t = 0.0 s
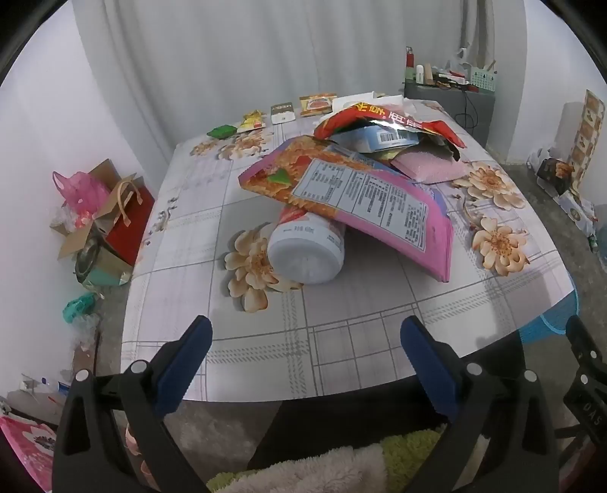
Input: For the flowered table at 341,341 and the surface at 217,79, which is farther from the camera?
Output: Looks like the surface at 217,79.
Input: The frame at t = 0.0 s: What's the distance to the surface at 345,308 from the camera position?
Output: The surface at 345,308 sits about 19.9 cm away.
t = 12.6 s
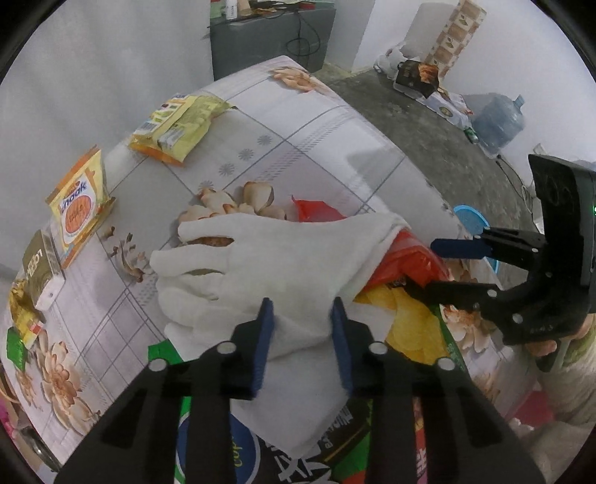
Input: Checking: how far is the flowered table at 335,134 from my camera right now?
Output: The camera is 21.5 cm from the flowered table at 335,134.
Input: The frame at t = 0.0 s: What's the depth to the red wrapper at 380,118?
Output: Looks like 21.9 cm.
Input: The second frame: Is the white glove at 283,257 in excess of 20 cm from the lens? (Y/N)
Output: N.
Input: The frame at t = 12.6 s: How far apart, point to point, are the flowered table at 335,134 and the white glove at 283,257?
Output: Approximately 15.3 cm.
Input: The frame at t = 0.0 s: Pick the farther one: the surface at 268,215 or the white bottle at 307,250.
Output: The surface at 268,215 sits farther back.
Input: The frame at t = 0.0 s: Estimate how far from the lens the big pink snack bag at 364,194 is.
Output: Roughly 19.1 cm.
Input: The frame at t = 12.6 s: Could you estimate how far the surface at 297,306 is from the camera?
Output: Around 12.3 cm.
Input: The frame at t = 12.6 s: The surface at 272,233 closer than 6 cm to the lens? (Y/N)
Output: N.
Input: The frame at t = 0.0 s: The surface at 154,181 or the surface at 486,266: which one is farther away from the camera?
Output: The surface at 154,181 is further.
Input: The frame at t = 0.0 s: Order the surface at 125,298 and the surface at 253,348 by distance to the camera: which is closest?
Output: Closer: the surface at 253,348
